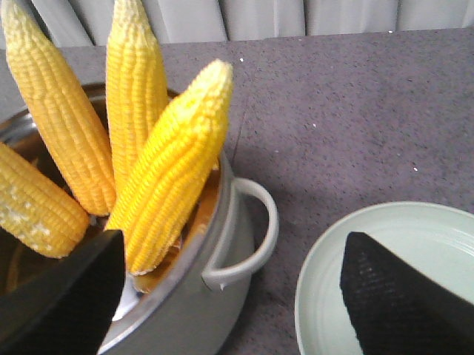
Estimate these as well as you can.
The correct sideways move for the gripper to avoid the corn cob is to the right.
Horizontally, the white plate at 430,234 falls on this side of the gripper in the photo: right
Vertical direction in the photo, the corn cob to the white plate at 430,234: down.
